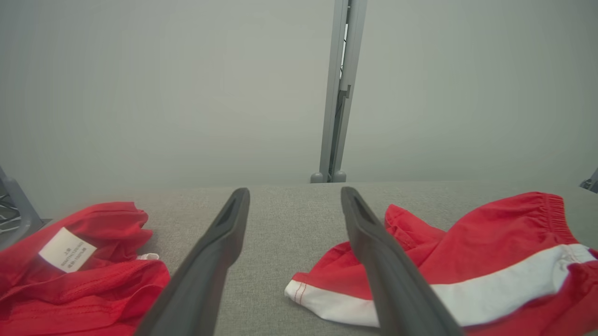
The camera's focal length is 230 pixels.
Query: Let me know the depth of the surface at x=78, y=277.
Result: Roughly 16.8 cm.
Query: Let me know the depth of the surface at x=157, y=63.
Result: Roughly 52.5 cm.
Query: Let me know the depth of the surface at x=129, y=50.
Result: Roughly 50.4 cm.
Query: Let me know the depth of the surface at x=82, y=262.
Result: Roughly 17.3 cm.
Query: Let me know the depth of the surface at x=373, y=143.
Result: Roughly 69.6 cm.
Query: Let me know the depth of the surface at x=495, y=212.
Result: Roughly 24.4 cm.
